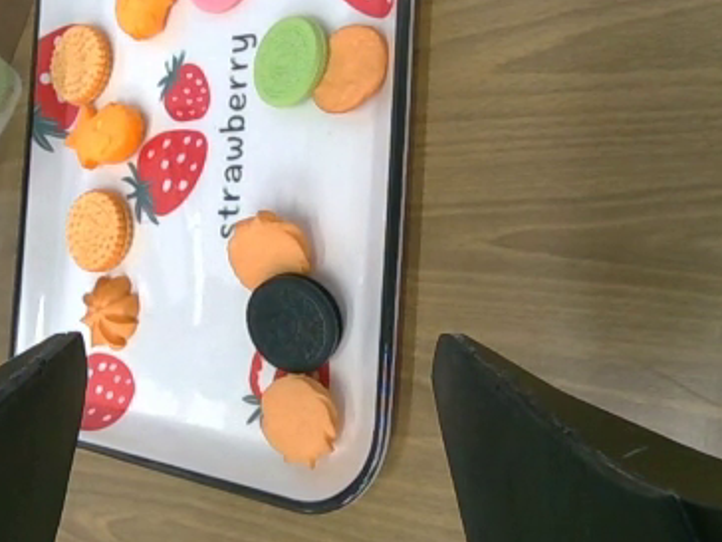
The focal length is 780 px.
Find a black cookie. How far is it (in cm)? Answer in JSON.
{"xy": [292, 320], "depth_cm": 35.2}
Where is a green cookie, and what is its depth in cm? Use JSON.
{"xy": [290, 60], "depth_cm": 37.5}
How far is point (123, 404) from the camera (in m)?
0.44
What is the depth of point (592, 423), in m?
0.10
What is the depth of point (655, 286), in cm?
28.4
